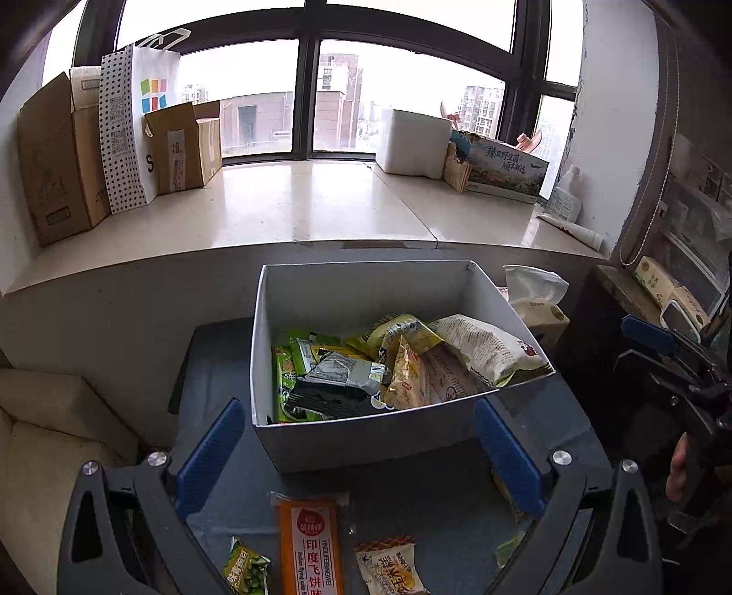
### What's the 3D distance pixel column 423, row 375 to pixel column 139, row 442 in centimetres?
92.0

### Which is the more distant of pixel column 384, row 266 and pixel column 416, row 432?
pixel column 384, row 266

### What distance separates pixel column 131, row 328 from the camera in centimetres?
36.2

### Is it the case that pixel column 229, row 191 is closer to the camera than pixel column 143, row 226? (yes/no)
No.

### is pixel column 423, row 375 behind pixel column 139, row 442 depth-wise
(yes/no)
No.

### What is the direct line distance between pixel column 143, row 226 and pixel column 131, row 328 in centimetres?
18.3

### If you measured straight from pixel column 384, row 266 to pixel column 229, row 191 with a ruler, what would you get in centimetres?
39.3

